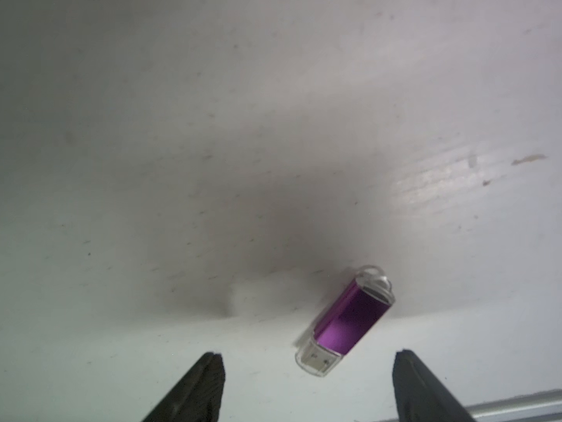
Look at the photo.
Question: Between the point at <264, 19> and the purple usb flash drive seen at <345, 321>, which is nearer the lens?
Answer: the point at <264, 19>

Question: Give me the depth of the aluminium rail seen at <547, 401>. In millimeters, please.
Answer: 114mm

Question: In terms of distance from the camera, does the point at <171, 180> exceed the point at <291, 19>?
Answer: yes

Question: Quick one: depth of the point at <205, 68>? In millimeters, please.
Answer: 78mm

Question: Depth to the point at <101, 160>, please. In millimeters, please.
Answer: 93mm

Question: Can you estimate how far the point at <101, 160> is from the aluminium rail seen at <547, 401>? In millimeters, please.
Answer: 220mm

